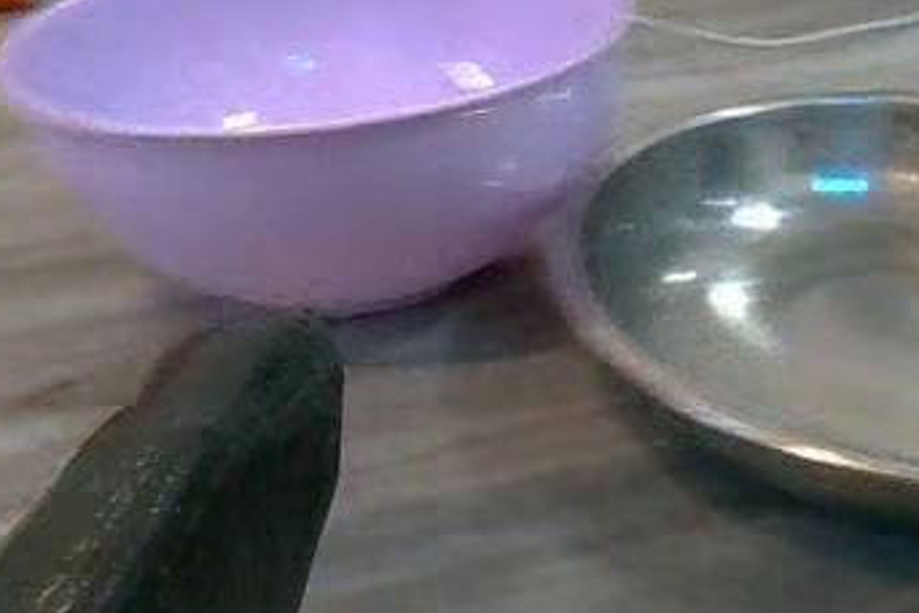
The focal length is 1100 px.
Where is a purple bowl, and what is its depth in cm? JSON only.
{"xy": [331, 130], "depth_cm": 19.3}
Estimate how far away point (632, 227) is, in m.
0.240
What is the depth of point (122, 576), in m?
0.061
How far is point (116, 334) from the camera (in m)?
0.251
